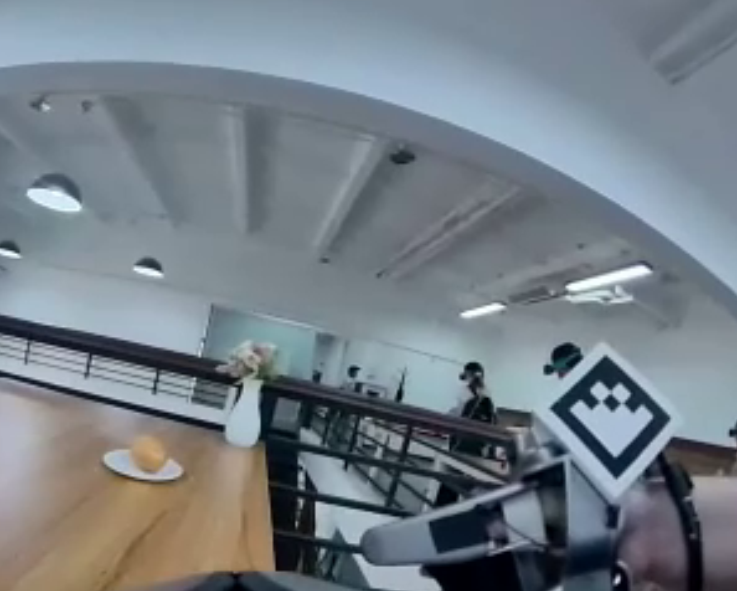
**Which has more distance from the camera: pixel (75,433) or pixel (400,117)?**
Between pixel (400,117) and pixel (75,433), the greater distance from the camera belongs to pixel (400,117).

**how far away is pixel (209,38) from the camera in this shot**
Pixel (209,38) appears at a camera distance of 1.43 meters.

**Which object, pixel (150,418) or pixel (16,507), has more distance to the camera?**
Between pixel (150,418) and pixel (16,507), the more distant from the lens is pixel (150,418).

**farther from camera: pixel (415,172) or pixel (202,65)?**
In this photo, of pixel (415,172) and pixel (202,65), the more distant one is pixel (415,172).

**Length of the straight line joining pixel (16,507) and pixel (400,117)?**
The 3D distance between pixel (16,507) and pixel (400,117) comes to 1.80 meters.

